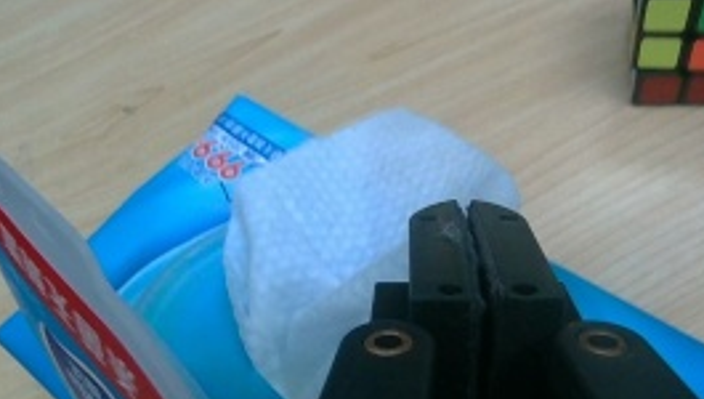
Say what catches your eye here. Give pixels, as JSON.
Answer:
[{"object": "white textured wet wipe", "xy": [344, 232]}]

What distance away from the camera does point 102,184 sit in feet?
1.00

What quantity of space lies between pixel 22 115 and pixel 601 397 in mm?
375

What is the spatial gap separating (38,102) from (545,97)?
0.949 ft

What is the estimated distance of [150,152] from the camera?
30.9 centimetres

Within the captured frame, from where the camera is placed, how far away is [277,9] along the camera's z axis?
34.8 cm

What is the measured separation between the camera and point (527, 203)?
22.9 cm

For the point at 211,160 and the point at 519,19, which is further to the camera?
the point at 519,19

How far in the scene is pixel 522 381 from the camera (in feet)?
0.25

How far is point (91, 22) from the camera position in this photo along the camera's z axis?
393 millimetres

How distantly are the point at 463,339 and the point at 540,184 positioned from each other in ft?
0.56

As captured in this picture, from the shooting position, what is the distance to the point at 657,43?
21.3cm

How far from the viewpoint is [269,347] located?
0.13 metres

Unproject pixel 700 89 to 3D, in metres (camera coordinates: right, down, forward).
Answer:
(0.142, -0.045, 0.224)

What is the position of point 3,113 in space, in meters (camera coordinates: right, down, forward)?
(-0.203, -0.050, 0.363)

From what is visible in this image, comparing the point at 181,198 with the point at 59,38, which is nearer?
the point at 181,198
